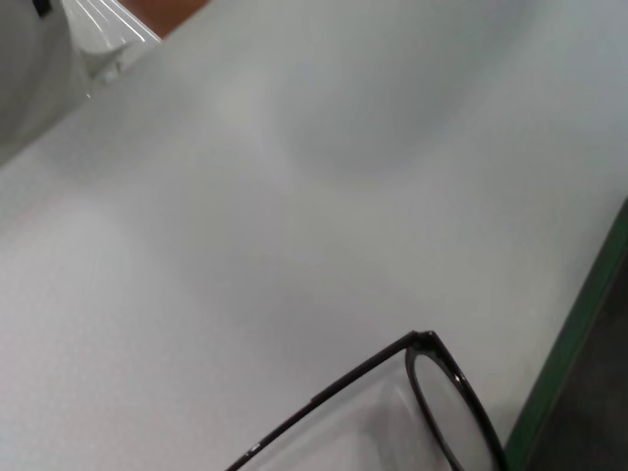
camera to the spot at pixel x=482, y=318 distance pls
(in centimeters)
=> 25.4 centimeters
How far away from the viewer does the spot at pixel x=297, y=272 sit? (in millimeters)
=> 242 millimeters
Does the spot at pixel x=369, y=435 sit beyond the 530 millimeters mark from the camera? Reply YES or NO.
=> NO
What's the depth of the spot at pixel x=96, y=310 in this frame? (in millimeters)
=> 225 millimeters
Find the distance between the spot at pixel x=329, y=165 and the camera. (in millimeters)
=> 254 millimeters
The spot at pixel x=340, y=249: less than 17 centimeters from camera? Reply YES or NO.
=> NO
